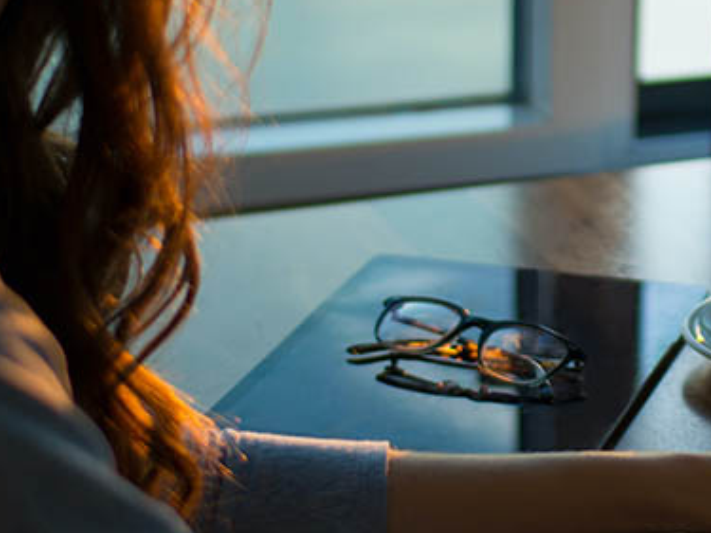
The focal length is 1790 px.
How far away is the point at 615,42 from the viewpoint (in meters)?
2.19

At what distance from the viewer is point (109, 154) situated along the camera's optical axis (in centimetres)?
97

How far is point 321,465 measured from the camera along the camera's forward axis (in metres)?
0.96

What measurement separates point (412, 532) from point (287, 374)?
0.77ft

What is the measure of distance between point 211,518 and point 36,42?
26 cm

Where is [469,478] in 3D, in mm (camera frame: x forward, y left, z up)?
(923, -58, -109)

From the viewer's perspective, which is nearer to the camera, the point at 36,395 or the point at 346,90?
the point at 36,395

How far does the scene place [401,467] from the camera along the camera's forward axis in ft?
3.11

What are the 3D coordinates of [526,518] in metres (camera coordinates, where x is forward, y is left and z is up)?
(0.90, -0.09, -0.13)

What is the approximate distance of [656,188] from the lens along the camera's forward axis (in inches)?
55.3

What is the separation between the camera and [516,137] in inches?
87.4

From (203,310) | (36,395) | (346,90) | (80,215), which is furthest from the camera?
(346,90)

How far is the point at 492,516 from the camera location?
903mm

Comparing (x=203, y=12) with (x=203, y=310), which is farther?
(x=203, y=310)

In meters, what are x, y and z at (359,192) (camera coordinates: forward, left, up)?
(2.23, -0.01, 0.09)

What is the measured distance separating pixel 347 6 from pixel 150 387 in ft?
4.35

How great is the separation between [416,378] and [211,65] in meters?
1.04

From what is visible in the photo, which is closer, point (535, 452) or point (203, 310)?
point (535, 452)

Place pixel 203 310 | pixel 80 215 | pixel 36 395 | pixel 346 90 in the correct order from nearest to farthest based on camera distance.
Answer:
1. pixel 36 395
2. pixel 80 215
3. pixel 203 310
4. pixel 346 90

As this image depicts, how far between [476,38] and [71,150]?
1.32 meters

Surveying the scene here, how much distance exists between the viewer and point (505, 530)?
90 centimetres

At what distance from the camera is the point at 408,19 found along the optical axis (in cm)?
223

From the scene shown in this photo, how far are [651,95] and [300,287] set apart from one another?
1.36 m
